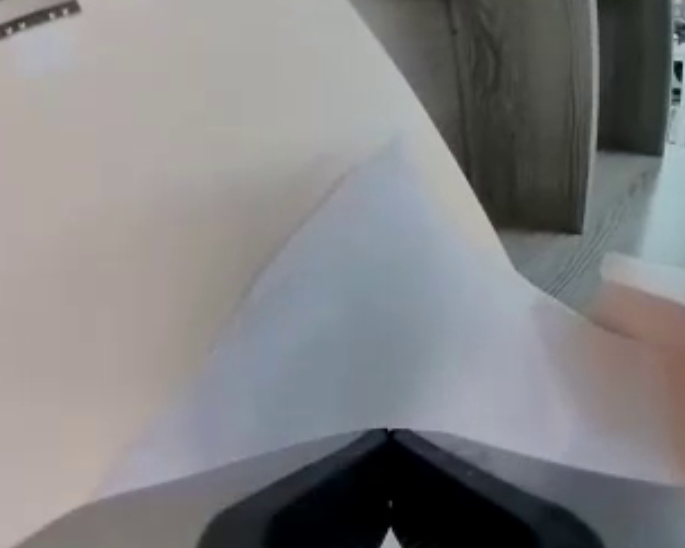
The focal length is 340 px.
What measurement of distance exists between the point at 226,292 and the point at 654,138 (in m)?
0.525

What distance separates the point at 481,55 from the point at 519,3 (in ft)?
0.194

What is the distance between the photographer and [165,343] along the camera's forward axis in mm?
121

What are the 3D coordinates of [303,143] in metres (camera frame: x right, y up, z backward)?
(-0.019, 0.061, -0.155)

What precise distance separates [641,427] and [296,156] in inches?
8.47

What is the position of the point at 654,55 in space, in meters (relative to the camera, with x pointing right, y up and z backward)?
(0.380, 0.277, -0.273)

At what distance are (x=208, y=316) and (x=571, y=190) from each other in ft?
0.917

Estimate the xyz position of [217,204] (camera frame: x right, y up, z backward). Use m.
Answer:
(-0.051, 0.028, -0.134)

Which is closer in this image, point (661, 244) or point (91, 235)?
point (91, 235)

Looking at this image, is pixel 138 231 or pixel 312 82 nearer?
pixel 138 231

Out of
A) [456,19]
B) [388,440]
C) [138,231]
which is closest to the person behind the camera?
[388,440]

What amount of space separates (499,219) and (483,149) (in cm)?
7.1

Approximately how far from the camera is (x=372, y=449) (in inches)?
3.74

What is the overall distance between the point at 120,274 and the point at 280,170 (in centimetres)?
7.7

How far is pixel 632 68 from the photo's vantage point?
0.307m

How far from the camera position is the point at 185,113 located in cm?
12.9

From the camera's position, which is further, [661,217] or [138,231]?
[661,217]

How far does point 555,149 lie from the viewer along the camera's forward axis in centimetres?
23.7

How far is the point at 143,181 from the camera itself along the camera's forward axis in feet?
0.394

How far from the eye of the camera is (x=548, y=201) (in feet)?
0.870

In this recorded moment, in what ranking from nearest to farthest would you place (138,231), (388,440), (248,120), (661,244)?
(388,440)
(138,231)
(248,120)
(661,244)

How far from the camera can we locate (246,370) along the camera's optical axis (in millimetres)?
141

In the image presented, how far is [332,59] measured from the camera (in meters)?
0.169
